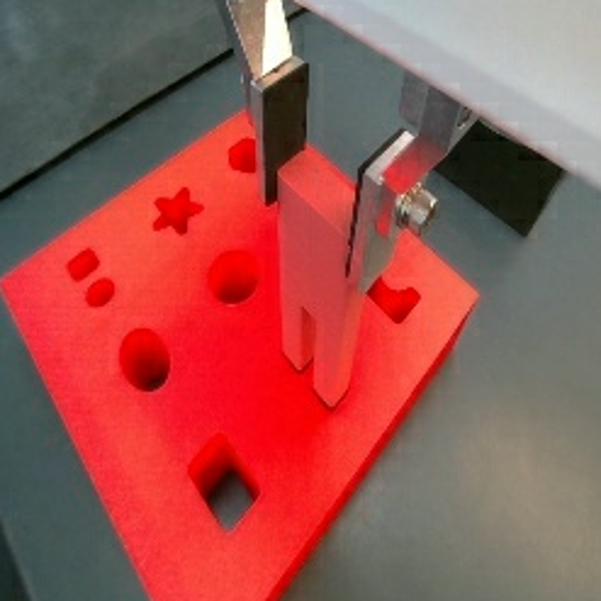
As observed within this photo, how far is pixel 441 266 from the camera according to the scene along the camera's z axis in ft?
0.862

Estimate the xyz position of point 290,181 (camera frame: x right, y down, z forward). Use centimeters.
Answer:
(-0.4, -3.5, 14.8)

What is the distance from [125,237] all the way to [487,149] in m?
0.305

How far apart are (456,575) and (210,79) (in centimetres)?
43.7

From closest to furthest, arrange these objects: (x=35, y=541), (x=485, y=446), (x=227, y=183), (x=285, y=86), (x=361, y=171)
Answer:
(x=361, y=171) → (x=285, y=86) → (x=35, y=541) → (x=485, y=446) → (x=227, y=183)

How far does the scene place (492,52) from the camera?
0.063m

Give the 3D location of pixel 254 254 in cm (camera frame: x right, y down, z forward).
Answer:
(-3.2, -2.4, 26.4)

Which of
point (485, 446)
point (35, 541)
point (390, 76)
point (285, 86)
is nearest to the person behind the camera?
point (285, 86)

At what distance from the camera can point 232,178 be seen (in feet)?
0.977

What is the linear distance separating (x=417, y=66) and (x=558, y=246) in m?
0.341

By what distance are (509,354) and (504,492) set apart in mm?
83

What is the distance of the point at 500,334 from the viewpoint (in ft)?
0.982

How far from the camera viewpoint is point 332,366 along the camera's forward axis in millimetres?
187

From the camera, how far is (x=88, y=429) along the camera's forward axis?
0.678ft

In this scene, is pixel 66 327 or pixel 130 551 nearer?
pixel 130 551

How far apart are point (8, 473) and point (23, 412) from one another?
3.2 centimetres

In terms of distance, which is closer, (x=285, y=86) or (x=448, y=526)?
(x=285, y=86)

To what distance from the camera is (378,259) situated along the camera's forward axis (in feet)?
0.435

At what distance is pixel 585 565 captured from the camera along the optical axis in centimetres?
22.8

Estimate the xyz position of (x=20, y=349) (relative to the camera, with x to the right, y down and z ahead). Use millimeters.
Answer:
(-212, 28, 283)

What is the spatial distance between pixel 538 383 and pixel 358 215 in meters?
0.236

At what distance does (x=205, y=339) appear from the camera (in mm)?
233

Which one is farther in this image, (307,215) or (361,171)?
(307,215)
